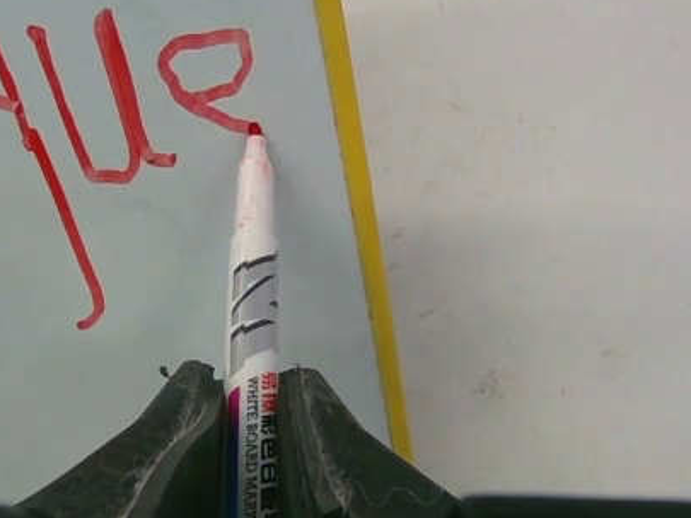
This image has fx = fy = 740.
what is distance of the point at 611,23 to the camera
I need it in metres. 0.396
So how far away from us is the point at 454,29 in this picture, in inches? 15.3
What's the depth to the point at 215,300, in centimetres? 18.6
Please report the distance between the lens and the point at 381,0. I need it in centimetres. 39.5
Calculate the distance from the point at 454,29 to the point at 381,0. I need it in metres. 0.041
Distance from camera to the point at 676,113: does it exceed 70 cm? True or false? false
